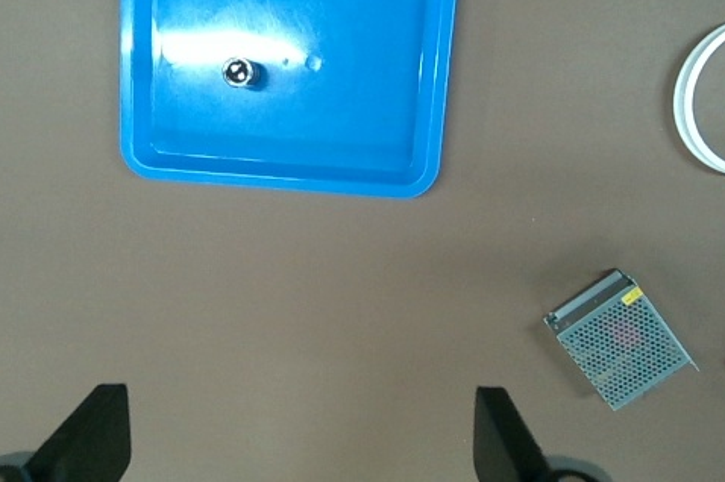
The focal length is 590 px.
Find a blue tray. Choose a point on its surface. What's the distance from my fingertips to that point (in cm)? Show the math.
Where the fingertips would meet: at (301, 419), depth ≈ 16.4 cm
Blue tray: at (288, 46), depth ≈ 61.6 cm
Forward = object depth − fingertip depth = 61.6 − 16.4 = 45.2 cm
Right of the fingertips ≈ -4.2 cm
Down from the fingertips ≈ -22.1 cm
Total distance = √(forward² + right² + down²) = √(45.2² + (-4.2)² + (-22.1)²) = 50.5 cm
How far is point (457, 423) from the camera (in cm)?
68.1
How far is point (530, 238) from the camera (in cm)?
64.0
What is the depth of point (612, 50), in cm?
60.3
